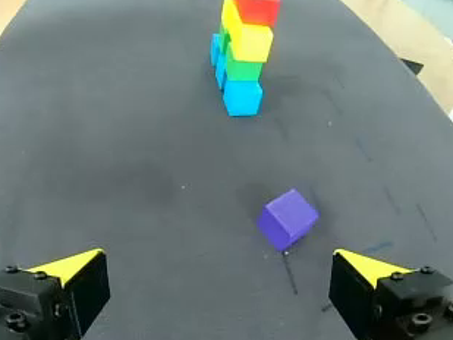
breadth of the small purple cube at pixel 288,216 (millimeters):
38
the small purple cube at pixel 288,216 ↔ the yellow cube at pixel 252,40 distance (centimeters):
15.6
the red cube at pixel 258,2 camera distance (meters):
0.254
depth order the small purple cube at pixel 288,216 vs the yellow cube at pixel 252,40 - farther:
yellow cube
